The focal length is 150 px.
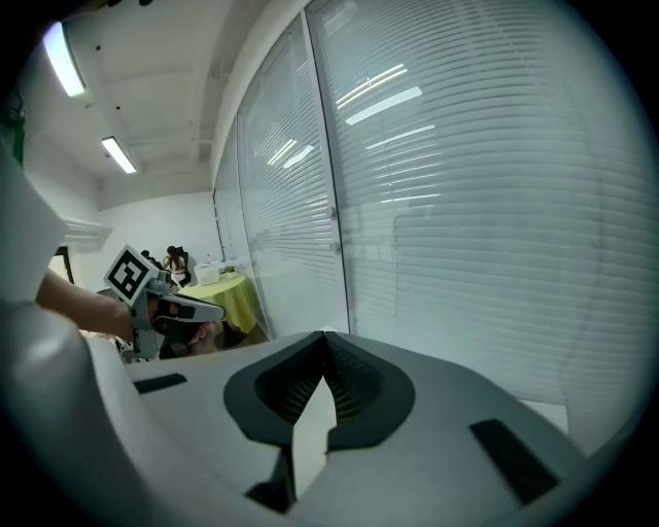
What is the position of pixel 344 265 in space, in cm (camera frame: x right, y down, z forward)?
(4.9, 1.8, 48.4)

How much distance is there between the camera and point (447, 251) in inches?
10.67

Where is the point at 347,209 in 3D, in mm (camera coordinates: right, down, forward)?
(55, -145, 440)

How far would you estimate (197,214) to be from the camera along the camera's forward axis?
9.887ft

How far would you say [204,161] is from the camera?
2663 millimetres

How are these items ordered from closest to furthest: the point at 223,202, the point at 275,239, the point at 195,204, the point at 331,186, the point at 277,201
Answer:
1. the point at 331,186
2. the point at 277,201
3. the point at 275,239
4. the point at 223,202
5. the point at 195,204

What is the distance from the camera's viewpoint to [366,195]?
1.265 feet

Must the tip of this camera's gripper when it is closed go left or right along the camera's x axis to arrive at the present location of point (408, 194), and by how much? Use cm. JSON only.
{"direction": "right", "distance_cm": 18.1}

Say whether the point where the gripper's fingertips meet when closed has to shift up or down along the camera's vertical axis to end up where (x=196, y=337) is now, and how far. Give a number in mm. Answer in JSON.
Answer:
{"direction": "down", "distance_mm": 84}

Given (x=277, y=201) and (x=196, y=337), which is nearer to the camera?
(x=196, y=337)

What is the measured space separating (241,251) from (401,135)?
1724mm

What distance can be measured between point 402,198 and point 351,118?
0.892ft

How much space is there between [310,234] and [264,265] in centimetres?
65.7

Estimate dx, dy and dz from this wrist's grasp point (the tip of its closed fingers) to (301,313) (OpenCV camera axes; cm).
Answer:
(-14.5, 24.6, 71.8)

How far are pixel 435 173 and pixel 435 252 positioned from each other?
0.163m

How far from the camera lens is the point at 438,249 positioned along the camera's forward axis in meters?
0.285

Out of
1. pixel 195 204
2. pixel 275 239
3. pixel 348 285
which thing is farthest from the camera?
pixel 195 204

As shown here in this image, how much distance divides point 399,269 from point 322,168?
1.231 feet

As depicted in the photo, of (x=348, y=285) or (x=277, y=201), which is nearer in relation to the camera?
(x=348, y=285)

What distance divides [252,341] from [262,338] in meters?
0.116

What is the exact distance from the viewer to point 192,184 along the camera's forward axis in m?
2.704

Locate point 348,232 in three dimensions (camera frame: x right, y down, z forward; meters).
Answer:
(0.059, -0.081, 0.457)

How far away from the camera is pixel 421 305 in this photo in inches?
13.16

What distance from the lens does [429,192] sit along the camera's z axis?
0.271m

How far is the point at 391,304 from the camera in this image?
1.311 feet

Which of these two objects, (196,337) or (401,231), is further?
(401,231)

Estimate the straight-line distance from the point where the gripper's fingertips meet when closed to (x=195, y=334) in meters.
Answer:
0.258
